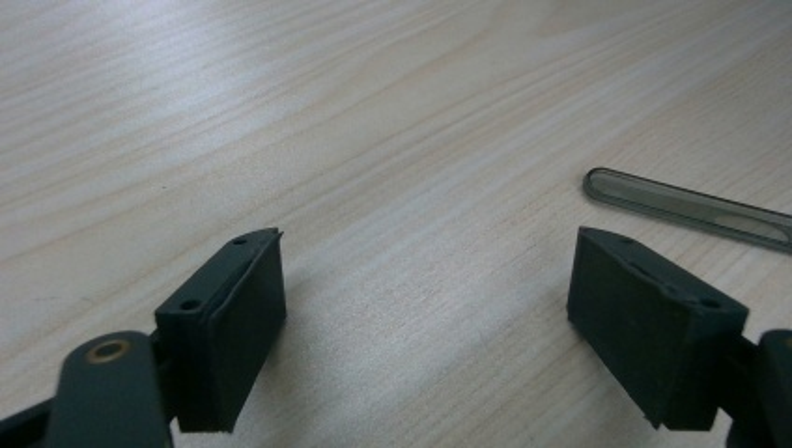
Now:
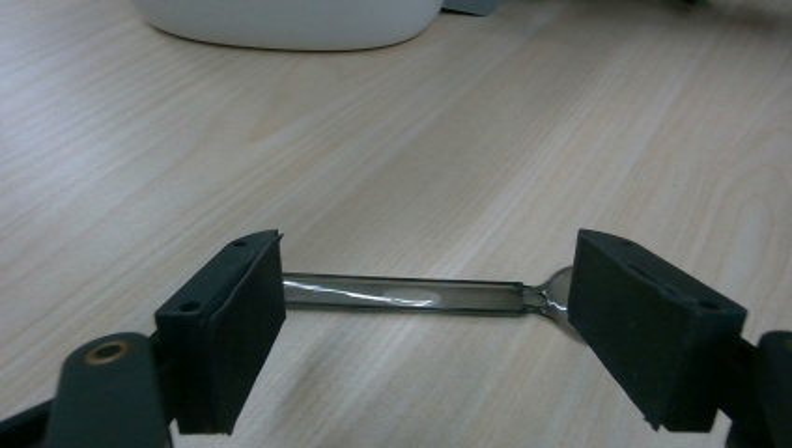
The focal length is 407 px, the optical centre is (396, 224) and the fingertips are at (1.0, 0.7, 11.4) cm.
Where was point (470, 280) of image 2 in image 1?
out of view
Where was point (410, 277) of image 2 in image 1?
[749, 204]
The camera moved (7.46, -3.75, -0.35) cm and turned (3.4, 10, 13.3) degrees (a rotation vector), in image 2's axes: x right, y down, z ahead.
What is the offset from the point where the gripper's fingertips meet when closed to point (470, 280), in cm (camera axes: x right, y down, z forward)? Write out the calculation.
In image 1: out of view, so can't triangulate
Depth ≈ 13.9 cm
Right of the camera = (x - centre x) * depth / focal length = (470 - 396) * 13.9 / 407 = 2.5 cm
Down from the camera = (y - centre y) * depth / focal length = (280 - 224) * 13.9 / 407 = 1.9 cm
From the fingertips = (right, down, depth) - fingertips = (2.5, 1.9, 13.9) - (1.0, 0.7, 11.4) = (1.5, 1.2, 2.5) cm
Would closing now pinch that exact spot? no
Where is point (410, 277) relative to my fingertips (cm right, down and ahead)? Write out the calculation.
In image 1: (749, 204)
Lens distortion: small
Corrected for the turn = (749, 204) rotated by (-3.4, -10, -13.3) degrees = (630, 166)
Disparity in x = 630 - 410 = 220 px
Pixels from centre = 630 - 396 = 234 px
Depth = (focal length * move right - pixels from centre * move ahead) / disparity = (407 * 7.46 - 234 * (-0.35)) / 220 = (3036.22 - (-81.9)) / 220 = 3118.12 / 220 = 14.2 cm
Right of the camera = (x - centre x) * depth / focal length = (410 - 396) * 14.2 / 407 = 0.5 cm
Down from the camera = (y - centre y) * depth / focal length = (277 - 224) * 14.2 / 407 = 1.8 cm
From the fingertips = (right, down, depth) - fingertips = (0.5, 1.8, 14.2) - (1.0, 0.7, 11.4) = (-0.5, 1.1, 2.8) cm
Would closing now pinch that exact spot? no
